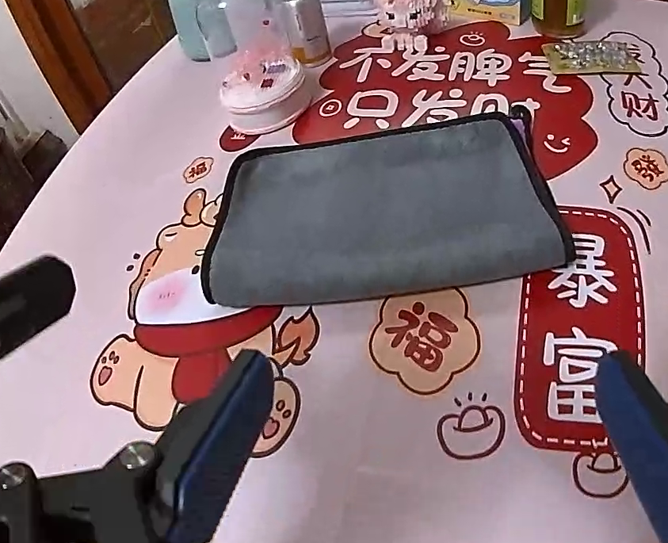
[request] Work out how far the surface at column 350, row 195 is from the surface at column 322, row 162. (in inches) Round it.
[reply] 2 inches
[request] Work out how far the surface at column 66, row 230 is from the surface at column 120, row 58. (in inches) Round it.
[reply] 39 inches
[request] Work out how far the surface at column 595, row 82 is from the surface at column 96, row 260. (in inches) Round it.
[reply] 24 inches
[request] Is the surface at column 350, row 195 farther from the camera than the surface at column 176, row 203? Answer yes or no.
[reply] no
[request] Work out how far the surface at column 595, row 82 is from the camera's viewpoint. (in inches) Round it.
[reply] 18 inches
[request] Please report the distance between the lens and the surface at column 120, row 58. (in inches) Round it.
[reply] 50 inches
